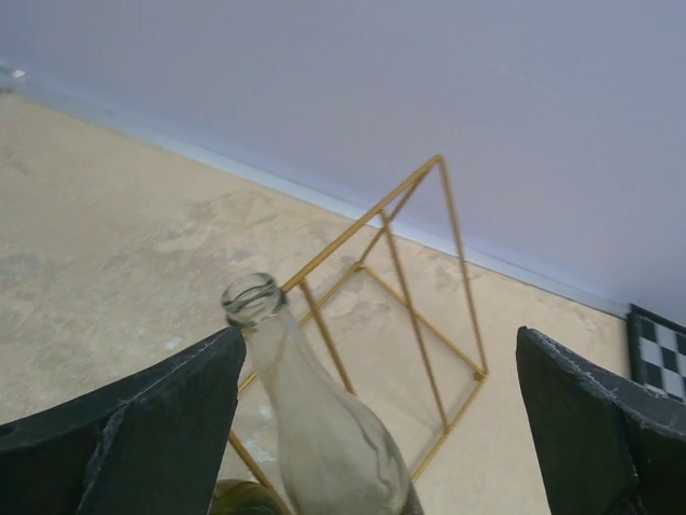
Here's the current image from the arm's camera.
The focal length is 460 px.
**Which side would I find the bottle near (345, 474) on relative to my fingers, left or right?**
Left for the bottle near (345, 474).

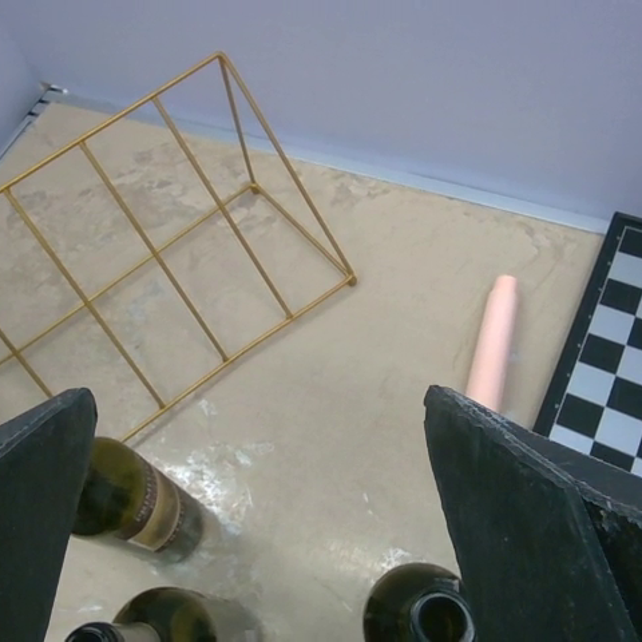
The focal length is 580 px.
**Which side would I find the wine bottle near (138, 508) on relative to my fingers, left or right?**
Left for the wine bottle near (138, 508).

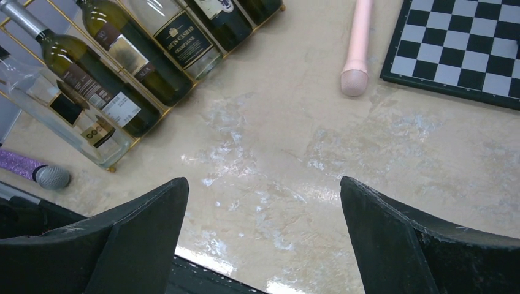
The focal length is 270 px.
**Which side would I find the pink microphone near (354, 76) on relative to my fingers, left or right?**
Right for the pink microphone near (354, 76).

